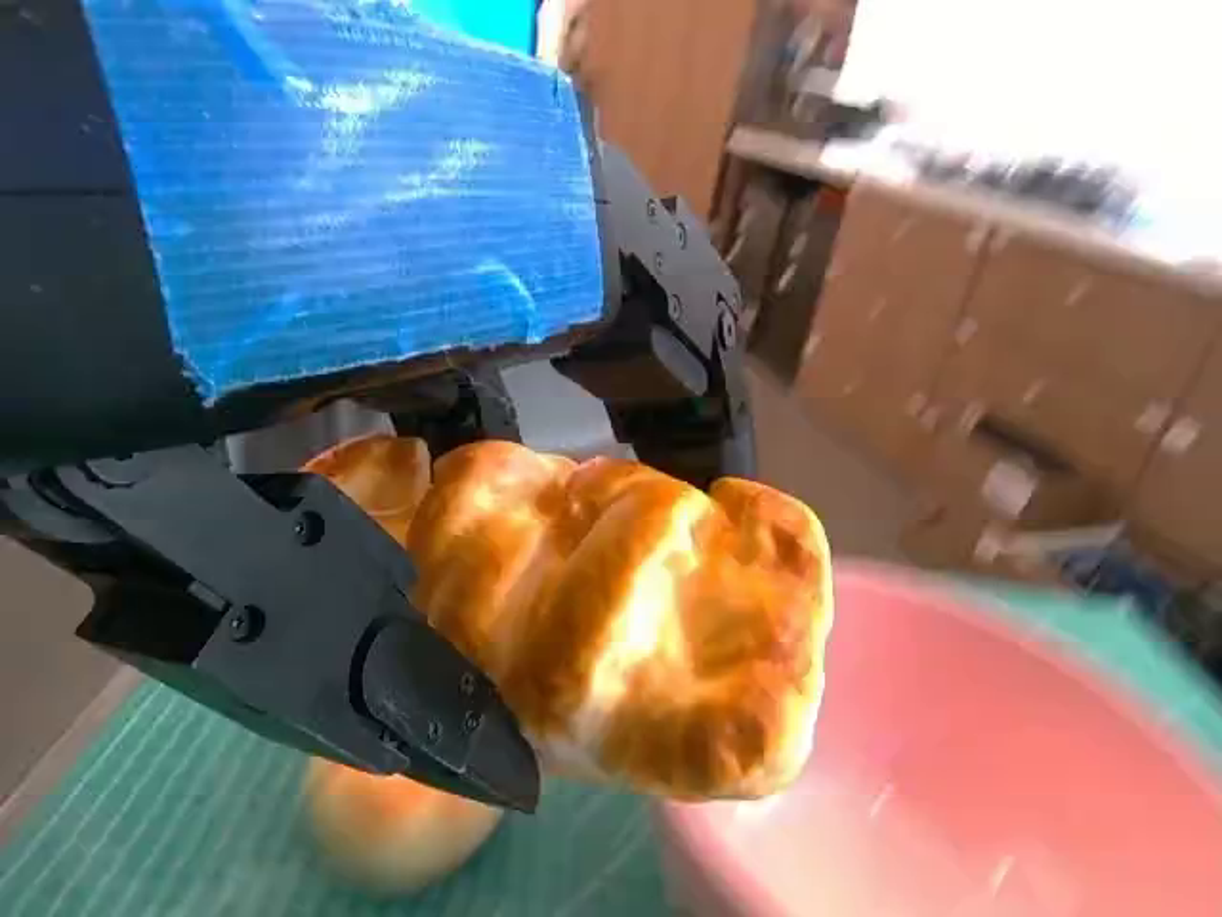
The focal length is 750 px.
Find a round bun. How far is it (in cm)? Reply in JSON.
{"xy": [396, 835], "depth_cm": 25.2}
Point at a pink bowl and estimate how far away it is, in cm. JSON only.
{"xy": [982, 778], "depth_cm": 31.5}
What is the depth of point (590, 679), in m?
0.100
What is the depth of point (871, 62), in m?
2.837
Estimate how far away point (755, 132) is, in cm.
316.7
